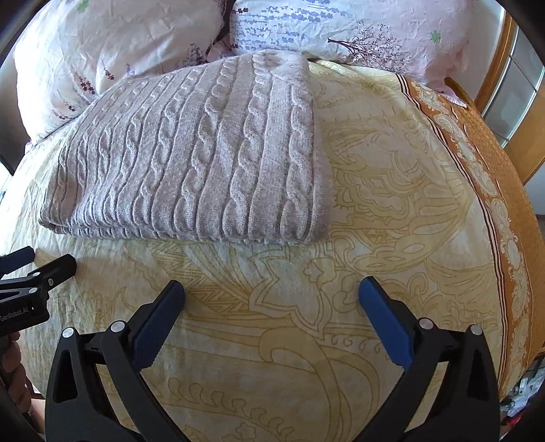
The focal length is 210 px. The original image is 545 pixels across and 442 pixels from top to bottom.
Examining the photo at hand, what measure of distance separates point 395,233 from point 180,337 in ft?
0.494

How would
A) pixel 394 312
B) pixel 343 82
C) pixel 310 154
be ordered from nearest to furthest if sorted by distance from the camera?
pixel 394 312
pixel 310 154
pixel 343 82

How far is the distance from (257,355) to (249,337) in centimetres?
1.1

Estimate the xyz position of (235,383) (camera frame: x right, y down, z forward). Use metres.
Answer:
(-0.019, 0.085, 0.085)

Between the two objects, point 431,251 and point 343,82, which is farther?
point 343,82

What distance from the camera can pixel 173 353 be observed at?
0.298ft

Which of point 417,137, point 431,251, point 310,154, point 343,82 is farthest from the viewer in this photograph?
point 343,82

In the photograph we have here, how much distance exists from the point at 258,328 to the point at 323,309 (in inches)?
1.44

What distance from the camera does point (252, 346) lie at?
95 millimetres

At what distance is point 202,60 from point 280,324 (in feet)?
1.197

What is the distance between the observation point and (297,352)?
9.3 centimetres

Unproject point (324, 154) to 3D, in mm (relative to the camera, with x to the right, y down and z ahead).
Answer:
(27, -34, 102)

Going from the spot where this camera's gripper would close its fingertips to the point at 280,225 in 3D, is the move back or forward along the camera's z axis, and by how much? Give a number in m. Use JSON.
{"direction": "back", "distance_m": 0.038}

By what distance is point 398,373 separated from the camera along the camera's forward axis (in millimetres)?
81

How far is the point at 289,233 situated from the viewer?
0.092 metres

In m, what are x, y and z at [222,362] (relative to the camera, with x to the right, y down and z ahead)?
(-0.026, 0.075, 0.090)

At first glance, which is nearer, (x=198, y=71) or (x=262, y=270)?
(x=262, y=270)

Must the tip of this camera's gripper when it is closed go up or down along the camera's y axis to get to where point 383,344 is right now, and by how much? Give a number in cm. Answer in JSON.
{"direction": "down", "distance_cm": 2.0}

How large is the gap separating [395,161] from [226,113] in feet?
0.480

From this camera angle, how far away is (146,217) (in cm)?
9.6

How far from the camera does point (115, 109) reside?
122 millimetres

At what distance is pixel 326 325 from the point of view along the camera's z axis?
0.328 feet

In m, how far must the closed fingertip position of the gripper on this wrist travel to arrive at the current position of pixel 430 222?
0.128

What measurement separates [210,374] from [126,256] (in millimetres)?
94

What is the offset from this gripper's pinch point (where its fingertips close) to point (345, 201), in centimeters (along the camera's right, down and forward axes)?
(4.9, -5.0, 0.9)

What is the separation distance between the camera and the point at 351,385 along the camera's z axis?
0.082 meters

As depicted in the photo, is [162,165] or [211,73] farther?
[211,73]
